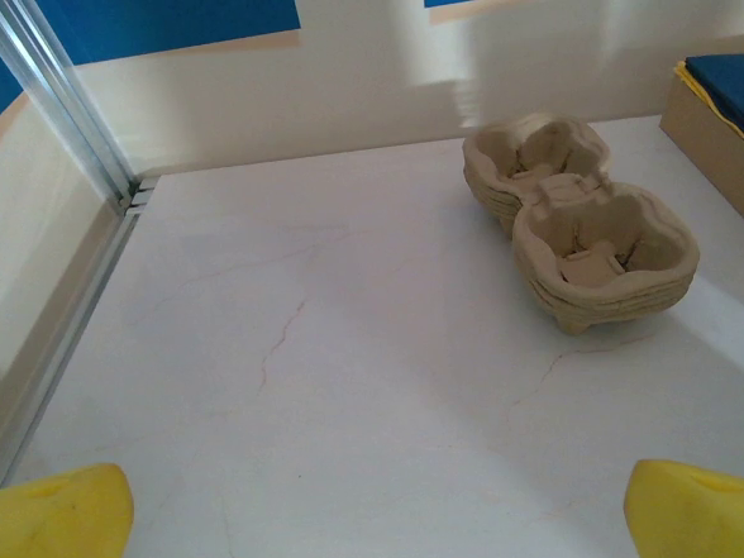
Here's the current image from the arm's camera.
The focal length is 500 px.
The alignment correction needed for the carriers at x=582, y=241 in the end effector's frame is 6.2 in right and 1.9 in down.
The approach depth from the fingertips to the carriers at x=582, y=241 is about 11.4 in.
